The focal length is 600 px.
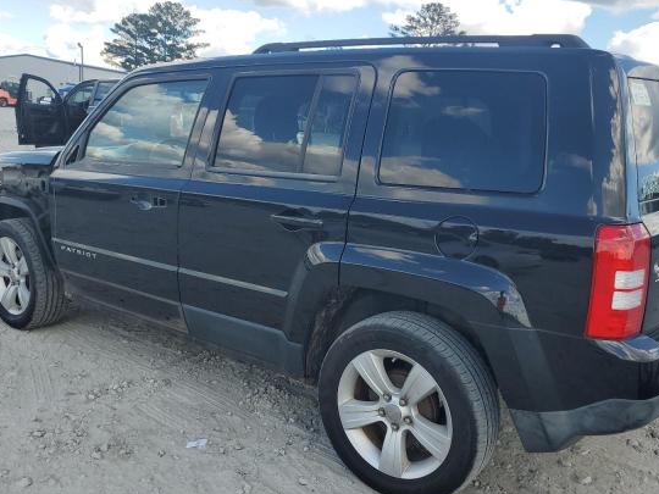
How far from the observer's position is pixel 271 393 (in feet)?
11.4

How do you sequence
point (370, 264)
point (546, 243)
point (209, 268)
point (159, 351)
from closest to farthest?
point (546, 243) < point (370, 264) < point (209, 268) < point (159, 351)

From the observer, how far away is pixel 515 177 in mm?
2212

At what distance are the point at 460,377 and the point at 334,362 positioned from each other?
0.60 metres

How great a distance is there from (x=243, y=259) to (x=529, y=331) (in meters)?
1.39

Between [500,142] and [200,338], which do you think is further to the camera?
[200,338]

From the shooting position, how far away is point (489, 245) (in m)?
2.20

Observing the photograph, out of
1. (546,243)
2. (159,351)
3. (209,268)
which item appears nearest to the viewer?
(546,243)

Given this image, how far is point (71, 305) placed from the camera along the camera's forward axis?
180 inches

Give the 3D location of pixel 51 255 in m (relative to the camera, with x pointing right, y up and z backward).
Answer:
(-1.84, -0.06, -4.03)

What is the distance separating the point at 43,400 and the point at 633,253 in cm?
301

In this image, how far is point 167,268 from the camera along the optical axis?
326 cm

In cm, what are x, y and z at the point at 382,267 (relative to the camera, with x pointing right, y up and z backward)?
(22, -8, -245)

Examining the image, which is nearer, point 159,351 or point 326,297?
point 326,297

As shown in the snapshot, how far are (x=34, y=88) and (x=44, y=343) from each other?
54146 millimetres

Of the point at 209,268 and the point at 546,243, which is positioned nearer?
the point at 546,243

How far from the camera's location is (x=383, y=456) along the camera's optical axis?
8.35 ft

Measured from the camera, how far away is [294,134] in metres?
2.85

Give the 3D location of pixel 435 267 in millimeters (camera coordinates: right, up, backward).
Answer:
(408, -80, -2317)

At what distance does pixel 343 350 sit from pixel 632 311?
115 cm

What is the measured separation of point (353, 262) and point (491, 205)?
0.62 m

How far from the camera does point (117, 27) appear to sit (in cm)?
7062

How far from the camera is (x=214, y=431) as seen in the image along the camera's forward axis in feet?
10.0
